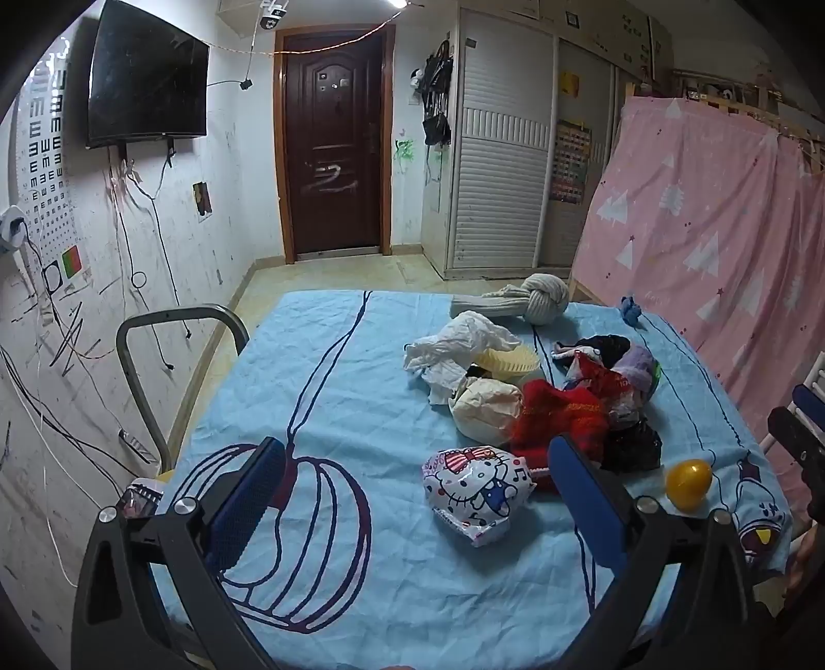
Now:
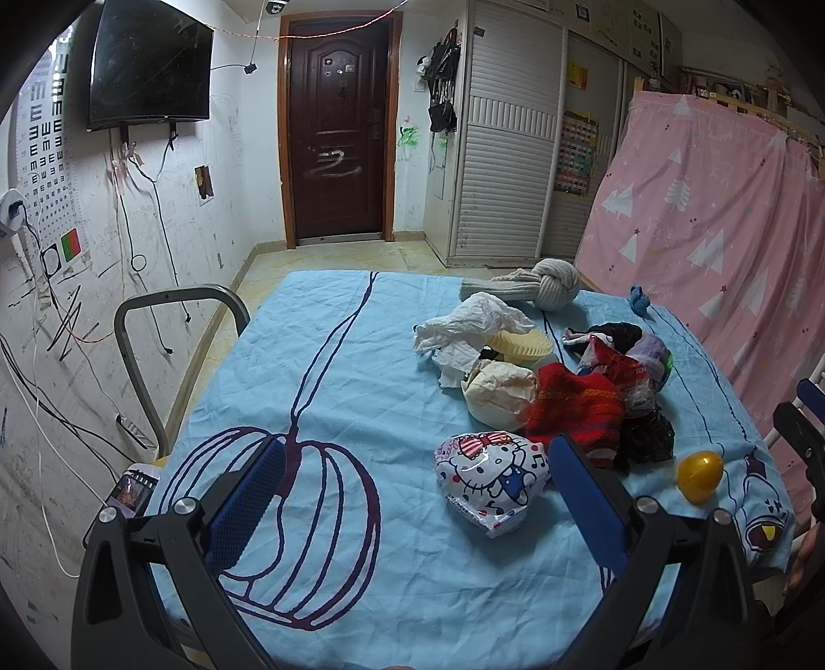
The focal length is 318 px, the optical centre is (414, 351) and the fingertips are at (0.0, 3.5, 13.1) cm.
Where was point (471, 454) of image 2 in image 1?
[456, 469]
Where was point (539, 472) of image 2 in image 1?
[520, 485]
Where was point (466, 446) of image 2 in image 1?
[451, 461]
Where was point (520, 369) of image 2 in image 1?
[505, 385]
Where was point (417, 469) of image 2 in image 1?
[407, 482]
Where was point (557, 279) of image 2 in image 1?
[546, 294]
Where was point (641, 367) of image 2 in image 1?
[625, 380]
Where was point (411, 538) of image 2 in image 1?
[400, 548]
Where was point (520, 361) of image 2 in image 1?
[506, 377]
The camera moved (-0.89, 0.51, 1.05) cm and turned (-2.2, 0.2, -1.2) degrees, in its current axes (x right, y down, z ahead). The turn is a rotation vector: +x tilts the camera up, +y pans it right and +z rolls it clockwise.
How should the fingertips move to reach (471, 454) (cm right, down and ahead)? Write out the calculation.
Match in image 1: (456, 469)
Lens distortion: small
Corrected for the turn = (456, 469) rotated by (2.2, -0.2, 1.2) degrees = (452, 456)
Parallax in x = 452 − 471 = -19 px
Pixels from centre = 452 − 414 = 38 px
Depth = (focal length × move right − pixels from centre × move ahead) ÷ parallax = (318 × (-0.89) − 38 × 1.05) ÷ (-19) = (-283.02 − 39.9) ÷ (-19) = -322.92 ÷ (-19) = 17.0 cm
Right of the camera ≈ 3.2 cm
Down from the camera ≈ 5.8 cm
Offset = (right, down, depth) − fingertips = (3.2, 5.8, 17.0) − (0.0, 3.5, 13.1) = (3.2, 2.3, 3.9) cm
Between the fingers? no
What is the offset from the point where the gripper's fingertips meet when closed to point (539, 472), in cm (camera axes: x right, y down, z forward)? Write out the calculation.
Match in image 1: (520, 485)
Lens distortion: too large to triangulate
Depth ≈ 14.7 cm
Right of the camera ≈ 6.5 cm
Down from the camera ≈ 6.3 cm
Offset = (right, down, depth) − fingertips = (6.5, 6.3, 14.7) − (0.0, 3.5, 13.1) = (6.5, 2.8, 1.6) cm
Between the fingers? no
